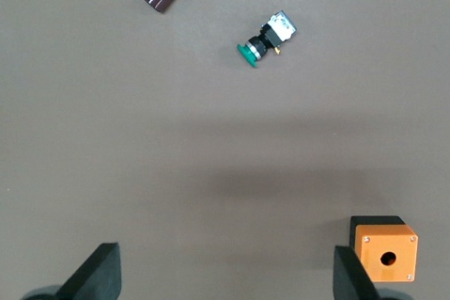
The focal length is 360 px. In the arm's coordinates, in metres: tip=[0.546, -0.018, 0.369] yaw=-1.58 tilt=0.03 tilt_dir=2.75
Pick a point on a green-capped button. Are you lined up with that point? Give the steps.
Green-capped button: pixel (266, 41)
Where the gripper would land: (247, 125)
Offset right in the picture ≈ 0.028 m
Offset up in the picture ≈ 0.117 m
Picture right, in the arm's axes = (cos(yaw), sin(yaw)) = (cos(-1.58), sin(-1.58)) = (-0.009, -1.000)
Picture up, in the arm's axes = (-sin(yaw), cos(yaw)) = (1.000, -0.009)
Move = offset right × picture right + offset up × picture up = 0.028 × (-0.009, -1.000) + 0.117 × (1.000, -0.009) = (0.117, -0.029) m
Goal = tip + move = (0.546, -0.018) + (0.117, -0.029) = (0.663, -0.047) m
Length of the move = √(0.117² + (-0.029)²) = 0.121 m
Lined up (within 0.02 m)? 0.121 ≥ 0.02, so no
